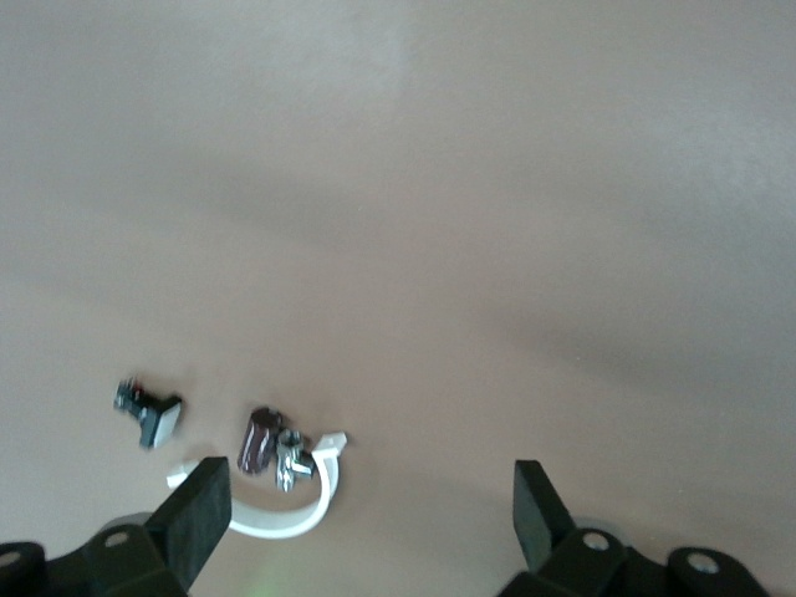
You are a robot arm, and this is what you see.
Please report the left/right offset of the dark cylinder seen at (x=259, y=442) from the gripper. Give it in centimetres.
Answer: Left: 12.0 centimetres
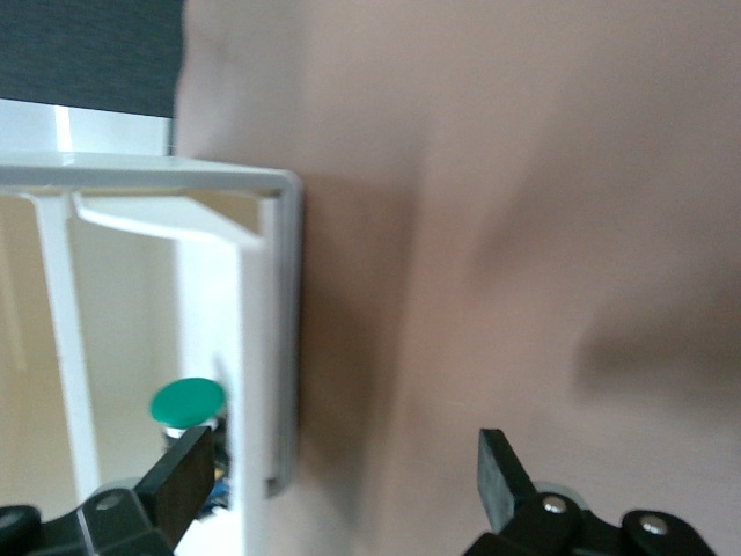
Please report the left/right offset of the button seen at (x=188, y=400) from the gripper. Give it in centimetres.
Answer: Left: 12.7 centimetres
